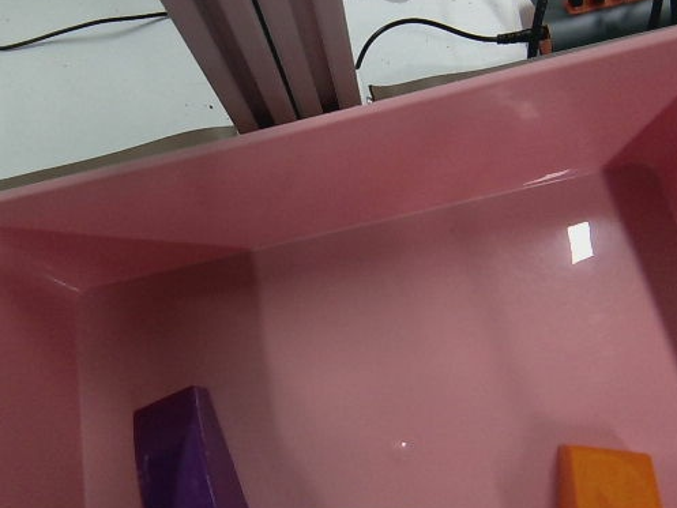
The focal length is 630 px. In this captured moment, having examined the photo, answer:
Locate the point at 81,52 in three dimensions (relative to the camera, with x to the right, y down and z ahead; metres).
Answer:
(-0.218, -0.171, 0.520)

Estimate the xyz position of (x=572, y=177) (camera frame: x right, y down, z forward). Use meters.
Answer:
(0.116, -0.038, 0.314)

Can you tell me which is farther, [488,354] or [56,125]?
[56,125]

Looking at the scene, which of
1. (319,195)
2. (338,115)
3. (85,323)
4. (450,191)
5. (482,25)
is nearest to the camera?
(338,115)

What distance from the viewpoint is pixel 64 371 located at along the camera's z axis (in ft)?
1.014

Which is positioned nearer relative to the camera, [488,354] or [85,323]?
[488,354]

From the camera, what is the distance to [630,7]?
422 mm

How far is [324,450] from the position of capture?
0.294 meters

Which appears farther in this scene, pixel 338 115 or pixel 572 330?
pixel 572 330

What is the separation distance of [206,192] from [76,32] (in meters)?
0.354

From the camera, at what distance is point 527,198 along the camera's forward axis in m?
0.315

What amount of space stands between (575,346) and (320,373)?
4.64 inches

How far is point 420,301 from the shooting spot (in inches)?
12.10

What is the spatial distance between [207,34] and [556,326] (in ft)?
0.655

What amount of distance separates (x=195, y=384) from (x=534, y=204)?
0.620 feet

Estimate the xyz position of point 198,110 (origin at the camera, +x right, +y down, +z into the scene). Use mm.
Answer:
(-110, -112, 486)

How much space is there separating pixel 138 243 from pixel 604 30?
1.092 ft

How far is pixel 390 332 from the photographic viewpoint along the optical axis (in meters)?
0.305

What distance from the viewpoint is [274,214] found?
0.294 m

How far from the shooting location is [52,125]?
501 millimetres

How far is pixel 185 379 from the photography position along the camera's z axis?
31.2 cm

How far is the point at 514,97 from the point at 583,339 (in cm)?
12.2

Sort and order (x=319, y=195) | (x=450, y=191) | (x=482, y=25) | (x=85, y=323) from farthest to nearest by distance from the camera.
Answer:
(x=482, y=25) > (x=85, y=323) > (x=450, y=191) > (x=319, y=195)
